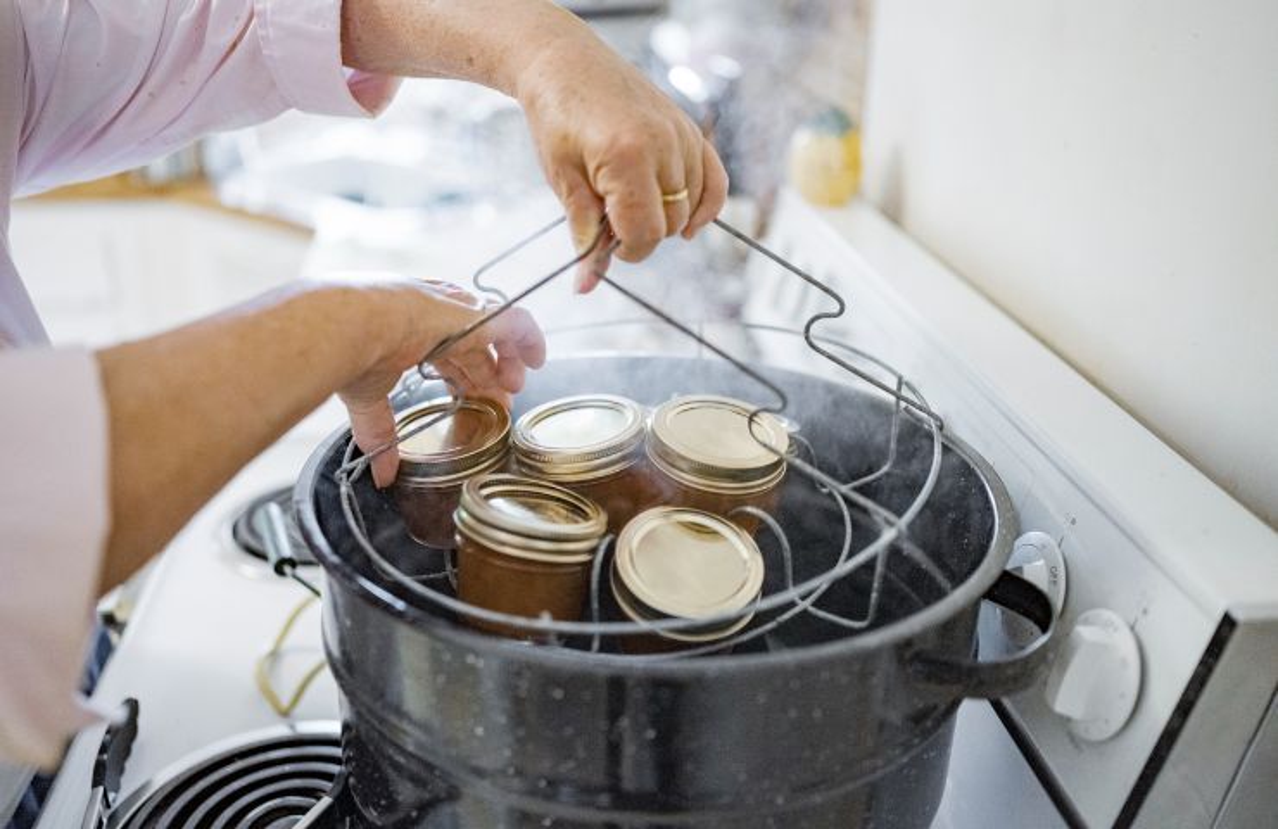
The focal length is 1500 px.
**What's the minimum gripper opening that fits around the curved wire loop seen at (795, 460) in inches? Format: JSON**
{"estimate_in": 11.8}

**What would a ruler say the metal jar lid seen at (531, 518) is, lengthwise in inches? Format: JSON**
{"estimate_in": 2.9}

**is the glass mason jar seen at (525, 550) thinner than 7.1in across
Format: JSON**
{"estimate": true}

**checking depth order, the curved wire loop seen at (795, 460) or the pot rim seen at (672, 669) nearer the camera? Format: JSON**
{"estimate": "pot rim"}

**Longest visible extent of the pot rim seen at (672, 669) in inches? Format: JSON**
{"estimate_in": 11.9}

